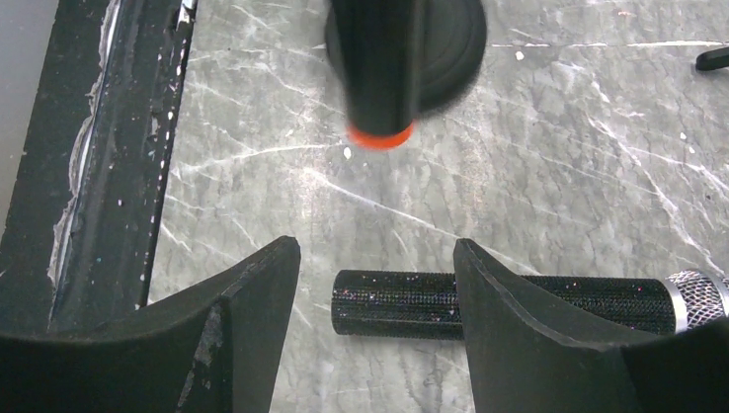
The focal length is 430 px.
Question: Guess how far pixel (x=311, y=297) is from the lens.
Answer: 28.9 cm.

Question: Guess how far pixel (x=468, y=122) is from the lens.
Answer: 29.6 cm.

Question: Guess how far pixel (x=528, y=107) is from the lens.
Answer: 29.2 cm.

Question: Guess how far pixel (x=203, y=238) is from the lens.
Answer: 30.9 cm.

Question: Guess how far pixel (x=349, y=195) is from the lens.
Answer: 29.9 cm.

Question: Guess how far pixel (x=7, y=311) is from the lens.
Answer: 31.5 cm.

